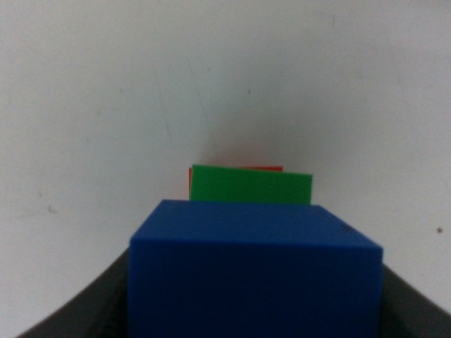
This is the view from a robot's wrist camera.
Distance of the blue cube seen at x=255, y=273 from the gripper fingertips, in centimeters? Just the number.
2.7
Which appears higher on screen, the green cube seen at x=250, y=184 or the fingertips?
The green cube seen at x=250, y=184
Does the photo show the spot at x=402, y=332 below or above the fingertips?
Below
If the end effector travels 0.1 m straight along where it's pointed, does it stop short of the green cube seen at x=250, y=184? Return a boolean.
False
